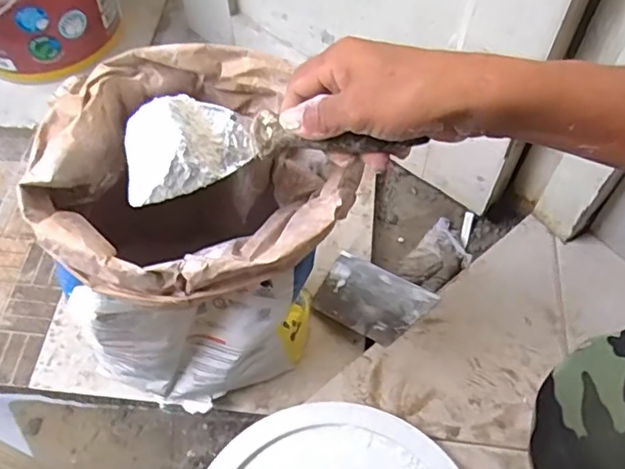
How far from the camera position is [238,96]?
460mm

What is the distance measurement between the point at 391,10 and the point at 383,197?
281mm

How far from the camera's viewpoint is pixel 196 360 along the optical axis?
0.618 m

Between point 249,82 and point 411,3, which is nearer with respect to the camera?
point 249,82

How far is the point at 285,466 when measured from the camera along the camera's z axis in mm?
616

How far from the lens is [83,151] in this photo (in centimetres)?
41.7

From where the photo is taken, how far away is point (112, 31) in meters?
1.029

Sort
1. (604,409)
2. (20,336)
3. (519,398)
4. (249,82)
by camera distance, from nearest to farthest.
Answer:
(604,409)
(249,82)
(519,398)
(20,336)

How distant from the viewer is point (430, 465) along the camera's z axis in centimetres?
62.0

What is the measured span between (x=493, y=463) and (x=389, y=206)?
39.1 centimetres

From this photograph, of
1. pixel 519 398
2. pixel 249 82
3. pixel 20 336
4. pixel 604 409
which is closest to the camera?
pixel 604 409

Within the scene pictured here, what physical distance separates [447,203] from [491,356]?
0.865 feet

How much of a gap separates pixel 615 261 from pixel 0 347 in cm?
80.4

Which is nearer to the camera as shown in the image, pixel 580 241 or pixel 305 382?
pixel 305 382

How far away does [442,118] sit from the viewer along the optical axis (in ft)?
1.112

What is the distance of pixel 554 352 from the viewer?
716 mm

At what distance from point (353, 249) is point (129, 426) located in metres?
0.370

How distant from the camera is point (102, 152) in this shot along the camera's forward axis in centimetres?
44.1

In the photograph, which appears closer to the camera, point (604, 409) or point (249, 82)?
point (604, 409)

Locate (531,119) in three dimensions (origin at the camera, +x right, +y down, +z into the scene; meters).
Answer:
(0.127, -0.066, 0.347)

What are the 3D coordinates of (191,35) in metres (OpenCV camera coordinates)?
(-0.222, -0.366, 1.086)

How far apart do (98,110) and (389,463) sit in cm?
45.1

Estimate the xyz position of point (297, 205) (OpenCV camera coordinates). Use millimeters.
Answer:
(-12, -24, 476)
